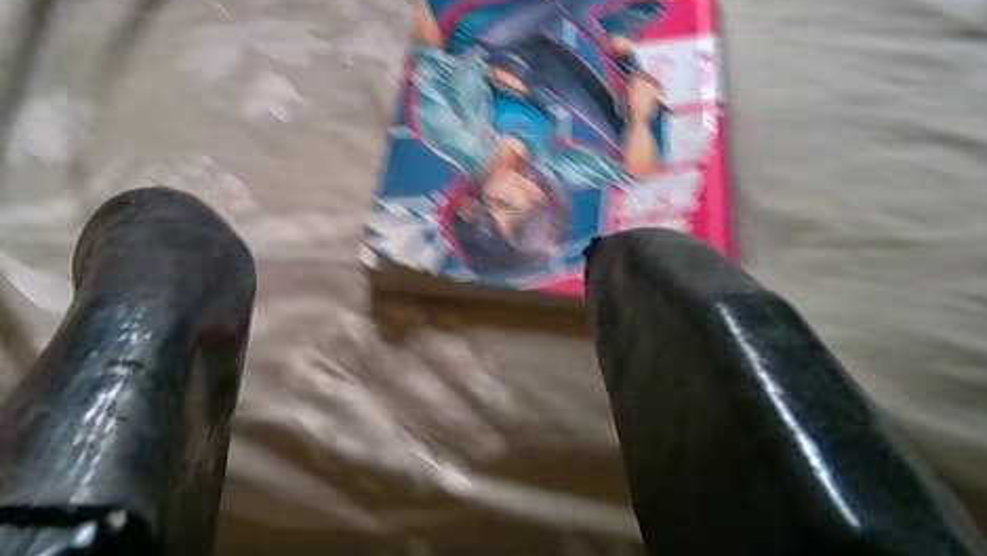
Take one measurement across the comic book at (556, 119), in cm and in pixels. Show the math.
Physical span ≈ 14.0 cm
Opposite edges: (400, 89), (727, 153)
Span in pixels = sqrt((727 - 400)^2 + (153 - 89)^2) = 333 px
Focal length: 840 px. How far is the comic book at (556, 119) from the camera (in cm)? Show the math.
Depth = focal length * physical span / span in pixels = 840 * 14.0 / 333 = 35.3 cm
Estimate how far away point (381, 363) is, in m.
0.315
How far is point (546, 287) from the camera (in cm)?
31.6
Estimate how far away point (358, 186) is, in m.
0.349
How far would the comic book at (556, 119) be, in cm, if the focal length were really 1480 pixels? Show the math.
Depth = focal length * physical span / span in pixels = 1480 * 14.0 / 333 = 62.2 cm
